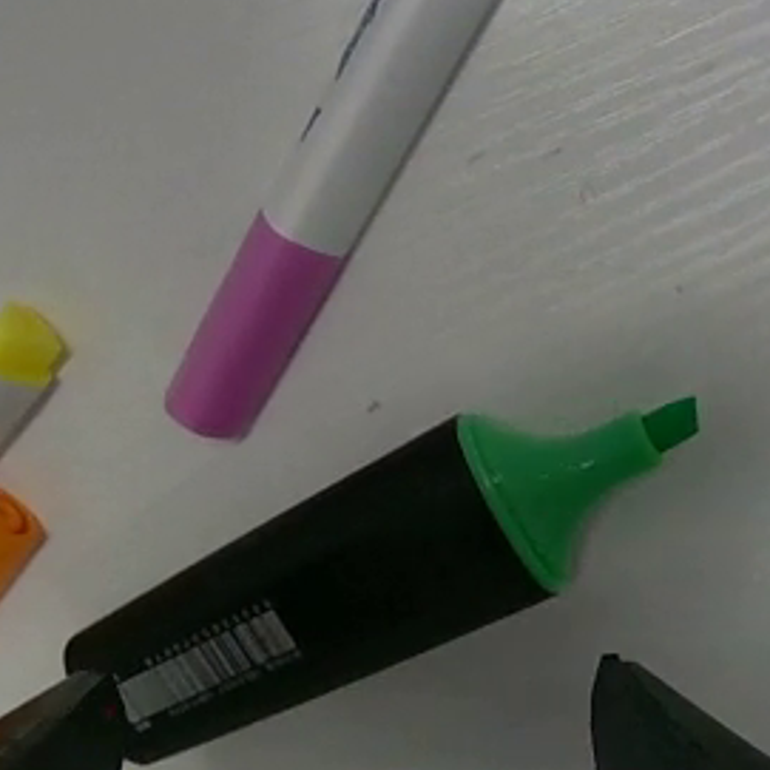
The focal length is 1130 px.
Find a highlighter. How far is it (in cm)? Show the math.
Pixel: (456, 532)
Endpoints: (351, 476), (436, 646)
Size in the image = sqrt((436 - 351)^2 + (646 - 476)^2) = 190 px
Actual size: about 2.6 cm
Depth = focal length * actual size / size in the image = 1130 * 2.6 / 190 = 15.5 cm
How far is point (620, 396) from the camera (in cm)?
15.1
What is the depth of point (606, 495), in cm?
14.8
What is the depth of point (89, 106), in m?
0.15
